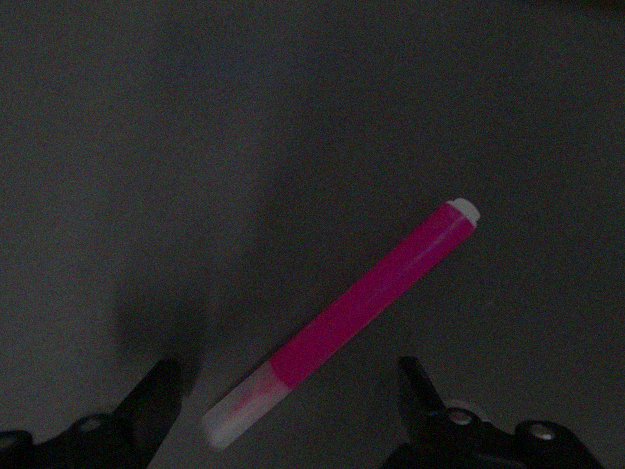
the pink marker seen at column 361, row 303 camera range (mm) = 144
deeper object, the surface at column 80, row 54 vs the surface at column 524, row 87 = surface at column 524, row 87
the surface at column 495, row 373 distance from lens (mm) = 173
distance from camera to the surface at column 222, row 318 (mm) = 147
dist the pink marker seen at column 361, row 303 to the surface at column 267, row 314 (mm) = 37
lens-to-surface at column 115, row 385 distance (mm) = 145
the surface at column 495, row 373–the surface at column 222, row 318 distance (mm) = 125
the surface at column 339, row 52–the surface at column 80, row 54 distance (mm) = 84
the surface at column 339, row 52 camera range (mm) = 133
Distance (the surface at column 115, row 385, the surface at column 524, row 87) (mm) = 194
